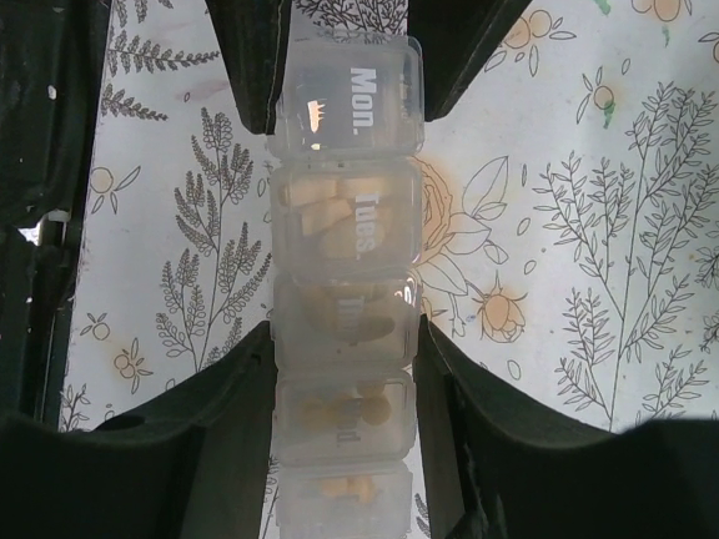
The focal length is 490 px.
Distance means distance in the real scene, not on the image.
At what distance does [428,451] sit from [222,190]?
0.108 meters

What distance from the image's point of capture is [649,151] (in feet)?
0.615

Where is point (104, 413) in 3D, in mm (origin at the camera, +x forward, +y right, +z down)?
(170, -90, 51)

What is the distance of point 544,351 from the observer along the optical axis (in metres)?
0.188

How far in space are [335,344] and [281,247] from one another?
30 millimetres

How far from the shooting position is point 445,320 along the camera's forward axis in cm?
18.3

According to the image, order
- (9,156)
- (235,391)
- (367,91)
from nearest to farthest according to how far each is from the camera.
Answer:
(235,391) < (367,91) < (9,156)

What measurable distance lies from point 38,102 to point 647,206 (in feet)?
0.735

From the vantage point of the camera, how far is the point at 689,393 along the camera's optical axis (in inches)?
7.77

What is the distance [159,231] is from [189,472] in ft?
0.392

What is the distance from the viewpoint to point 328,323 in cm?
13.3

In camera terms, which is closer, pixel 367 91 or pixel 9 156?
pixel 367 91

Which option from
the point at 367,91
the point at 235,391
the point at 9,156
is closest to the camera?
the point at 235,391

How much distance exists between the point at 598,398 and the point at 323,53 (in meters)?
0.163

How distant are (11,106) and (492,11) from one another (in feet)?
0.518

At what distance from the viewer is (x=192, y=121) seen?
167 mm

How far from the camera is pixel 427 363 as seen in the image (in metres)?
0.125

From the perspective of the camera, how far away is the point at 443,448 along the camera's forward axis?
0.103 metres

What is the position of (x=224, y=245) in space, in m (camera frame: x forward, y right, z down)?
(0.171, -0.047, -0.009)

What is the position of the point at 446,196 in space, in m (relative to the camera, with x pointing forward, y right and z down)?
(0.179, 0.032, -0.027)

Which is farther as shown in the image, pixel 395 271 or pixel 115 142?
pixel 115 142

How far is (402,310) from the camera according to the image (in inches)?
5.37

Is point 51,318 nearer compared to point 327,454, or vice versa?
point 327,454
